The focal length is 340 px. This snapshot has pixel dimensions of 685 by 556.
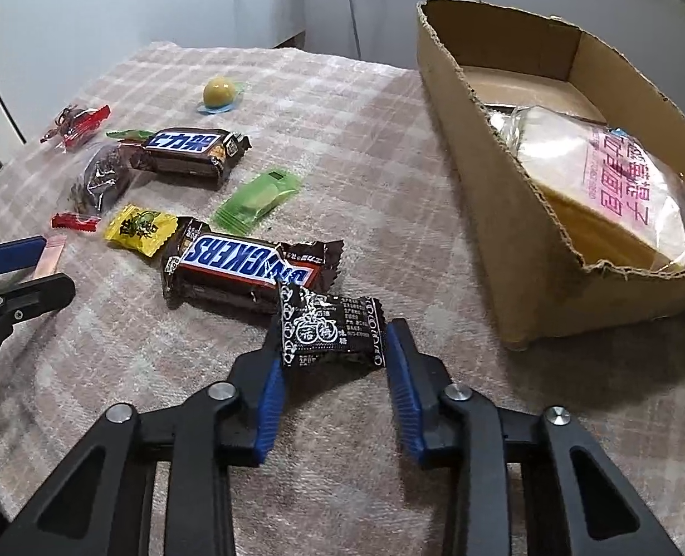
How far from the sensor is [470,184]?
0.478 feet

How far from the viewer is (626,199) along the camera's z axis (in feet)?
0.350

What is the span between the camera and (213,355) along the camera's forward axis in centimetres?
12.6

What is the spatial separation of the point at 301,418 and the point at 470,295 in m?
0.084

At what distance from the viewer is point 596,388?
4.34 inches

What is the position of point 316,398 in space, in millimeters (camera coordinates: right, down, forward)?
(-9, 43, 118)

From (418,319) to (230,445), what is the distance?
8.9 cm

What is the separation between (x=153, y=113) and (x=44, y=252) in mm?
148

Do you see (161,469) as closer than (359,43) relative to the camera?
Yes

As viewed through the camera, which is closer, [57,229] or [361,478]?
[361,478]

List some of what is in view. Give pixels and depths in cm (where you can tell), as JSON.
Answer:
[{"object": "small dark candy", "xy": [327, 333], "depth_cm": 11.3}, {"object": "cardboard box", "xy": [466, 166]}, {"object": "bread packet", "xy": [612, 182], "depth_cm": 11.2}]

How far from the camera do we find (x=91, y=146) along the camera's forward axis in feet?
0.705

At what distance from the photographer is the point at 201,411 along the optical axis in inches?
2.81

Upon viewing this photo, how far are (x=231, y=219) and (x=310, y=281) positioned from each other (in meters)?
0.062

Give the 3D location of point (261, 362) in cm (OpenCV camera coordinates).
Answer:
(-2.3, 2.4, 9.3)

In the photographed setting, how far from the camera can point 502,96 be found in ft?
0.683

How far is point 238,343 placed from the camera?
0.129m

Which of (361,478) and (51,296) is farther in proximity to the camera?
(51,296)
